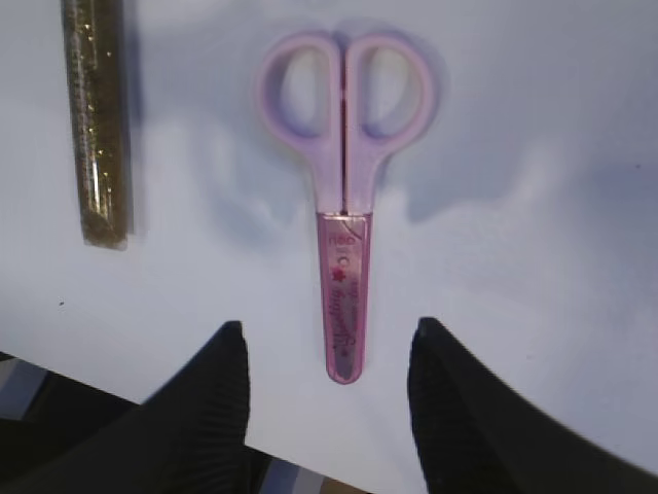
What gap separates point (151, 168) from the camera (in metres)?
0.17

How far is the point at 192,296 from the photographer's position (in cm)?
18.8

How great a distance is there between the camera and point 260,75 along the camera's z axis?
0.15 metres

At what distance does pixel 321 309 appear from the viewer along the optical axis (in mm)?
184

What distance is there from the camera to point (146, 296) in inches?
7.45

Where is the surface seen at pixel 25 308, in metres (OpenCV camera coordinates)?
(-0.118, 0.031, 0.196)

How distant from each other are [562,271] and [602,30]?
76mm

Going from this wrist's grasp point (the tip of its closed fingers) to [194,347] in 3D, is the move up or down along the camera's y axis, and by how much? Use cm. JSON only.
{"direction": "down", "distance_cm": 2.1}

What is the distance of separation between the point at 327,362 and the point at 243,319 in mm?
35

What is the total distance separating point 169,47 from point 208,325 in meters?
0.10

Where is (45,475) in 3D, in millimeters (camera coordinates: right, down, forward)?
(-36, 31, 63)

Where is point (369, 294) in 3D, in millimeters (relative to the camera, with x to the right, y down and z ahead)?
(14, 24, 181)

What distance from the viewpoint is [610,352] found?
18.2 cm

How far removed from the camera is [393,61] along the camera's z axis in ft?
0.49

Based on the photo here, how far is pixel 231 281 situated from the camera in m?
0.18

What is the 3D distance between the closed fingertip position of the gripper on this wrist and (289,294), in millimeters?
64

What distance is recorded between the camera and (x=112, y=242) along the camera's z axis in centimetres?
17.1

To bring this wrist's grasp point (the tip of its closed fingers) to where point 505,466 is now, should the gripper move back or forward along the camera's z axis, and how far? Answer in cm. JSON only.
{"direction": "back", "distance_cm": 5.7}

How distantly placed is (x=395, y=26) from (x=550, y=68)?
4.7 cm

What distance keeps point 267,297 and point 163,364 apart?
5.4 cm

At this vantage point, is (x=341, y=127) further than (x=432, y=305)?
No

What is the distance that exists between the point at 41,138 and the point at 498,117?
0.15 metres

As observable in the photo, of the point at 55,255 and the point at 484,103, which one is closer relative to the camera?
the point at 484,103

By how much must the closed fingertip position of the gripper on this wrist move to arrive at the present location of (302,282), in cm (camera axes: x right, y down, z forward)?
(-0.9, -0.6, 6.0)
